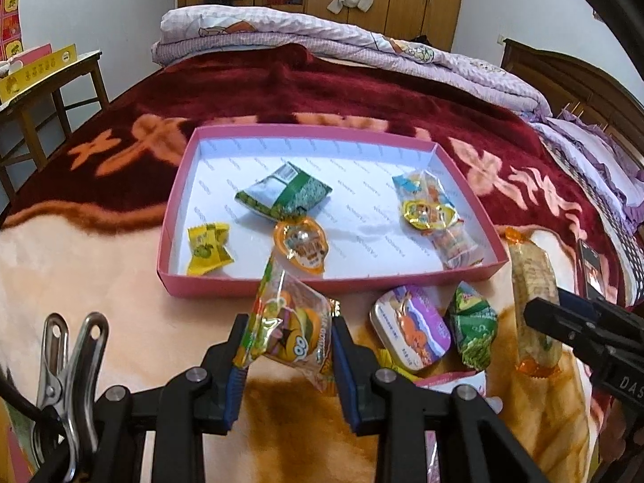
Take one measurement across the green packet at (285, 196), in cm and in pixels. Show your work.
Physical size ≈ 3.9 cm
Edges: (271, 174), (298, 216)
Size in the image = √((298 − 271)² + (216 − 174)²) = 50 px
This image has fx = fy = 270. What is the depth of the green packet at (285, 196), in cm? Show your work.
Depth = focal length × physical size / size in the image = 270 × 3.9 / 50 = 21.1 cm
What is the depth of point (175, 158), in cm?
26.2
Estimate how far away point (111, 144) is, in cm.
28.7
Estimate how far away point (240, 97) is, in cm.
39.2
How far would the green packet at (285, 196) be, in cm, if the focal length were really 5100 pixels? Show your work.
Depth = focal length × physical size / size in the image = 5100 × 3.9 / 50 = 397.8 cm
